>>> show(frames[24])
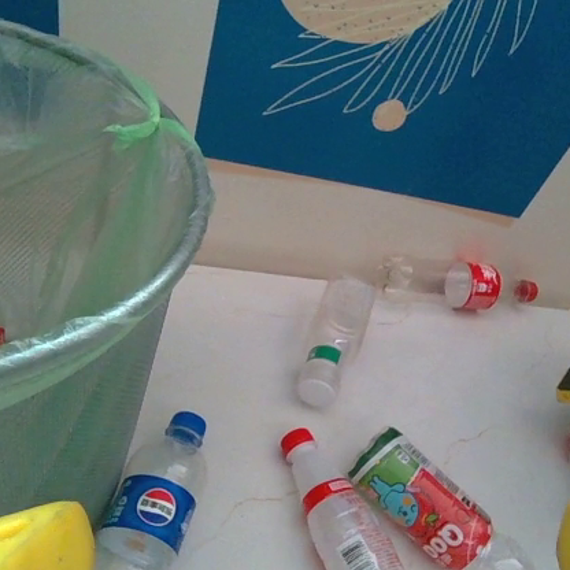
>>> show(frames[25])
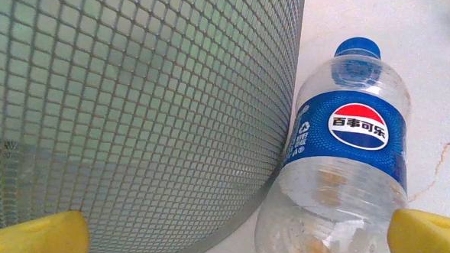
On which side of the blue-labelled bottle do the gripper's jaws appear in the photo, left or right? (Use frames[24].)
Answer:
Right.
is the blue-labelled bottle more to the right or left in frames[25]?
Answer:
Right.
